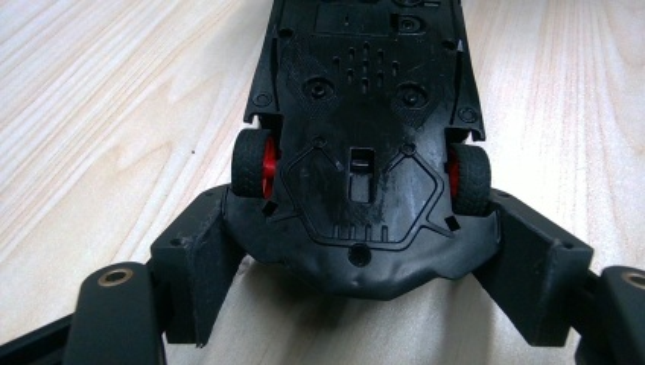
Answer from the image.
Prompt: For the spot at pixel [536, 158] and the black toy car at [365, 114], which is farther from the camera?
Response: The spot at pixel [536, 158] is farther.

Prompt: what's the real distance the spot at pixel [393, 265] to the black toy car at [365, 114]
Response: Somewhere around 37 mm.

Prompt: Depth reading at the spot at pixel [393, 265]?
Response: The spot at pixel [393, 265] sits about 69 mm away.

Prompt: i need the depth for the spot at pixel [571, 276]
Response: I'd say 61 mm.

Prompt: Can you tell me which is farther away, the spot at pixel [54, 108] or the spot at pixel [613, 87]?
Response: The spot at pixel [54, 108] lies farther out.

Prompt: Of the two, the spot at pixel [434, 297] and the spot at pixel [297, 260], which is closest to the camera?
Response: It's the spot at pixel [297, 260].

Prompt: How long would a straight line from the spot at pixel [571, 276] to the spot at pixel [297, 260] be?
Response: I'd say 53 mm.

